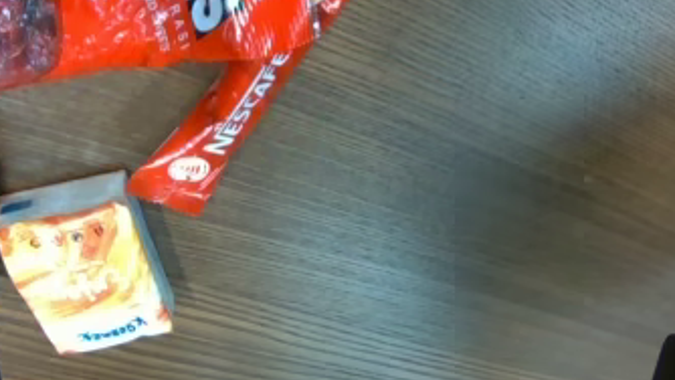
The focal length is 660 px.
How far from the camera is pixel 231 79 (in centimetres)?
22.9

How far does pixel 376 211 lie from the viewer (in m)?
0.31

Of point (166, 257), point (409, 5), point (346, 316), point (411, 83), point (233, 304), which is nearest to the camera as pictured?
point (409, 5)

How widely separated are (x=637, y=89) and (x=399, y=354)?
7.55 inches

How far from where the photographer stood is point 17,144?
24.2cm

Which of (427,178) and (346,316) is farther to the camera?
(346,316)

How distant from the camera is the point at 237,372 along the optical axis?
1.176ft

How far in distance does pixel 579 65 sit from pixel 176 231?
18.8 cm

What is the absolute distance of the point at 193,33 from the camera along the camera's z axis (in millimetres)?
199

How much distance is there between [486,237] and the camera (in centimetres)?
33.5

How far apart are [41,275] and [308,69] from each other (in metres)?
0.13

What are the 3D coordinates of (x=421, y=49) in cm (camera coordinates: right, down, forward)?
(3.3, -5.6, 25.6)

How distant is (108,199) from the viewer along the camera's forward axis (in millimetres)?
243

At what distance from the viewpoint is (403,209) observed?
1.016ft

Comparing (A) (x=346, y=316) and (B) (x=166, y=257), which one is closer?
(B) (x=166, y=257)

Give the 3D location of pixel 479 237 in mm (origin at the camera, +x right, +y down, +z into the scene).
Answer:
(71, 23, 334)

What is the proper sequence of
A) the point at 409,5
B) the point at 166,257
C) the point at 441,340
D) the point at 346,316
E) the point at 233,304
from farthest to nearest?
1. the point at 441,340
2. the point at 346,316
3. the point at 233,304
4. the point at 166,257
5. the point at 409,5

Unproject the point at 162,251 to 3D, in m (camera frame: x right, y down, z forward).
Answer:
(-0.078, 0.027, 0.292)

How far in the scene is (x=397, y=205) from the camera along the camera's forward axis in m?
0.31

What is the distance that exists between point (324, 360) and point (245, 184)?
0.445 ft

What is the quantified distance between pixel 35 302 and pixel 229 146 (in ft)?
0.33

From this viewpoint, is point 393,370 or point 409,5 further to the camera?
point 393,370

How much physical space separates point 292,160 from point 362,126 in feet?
0.11
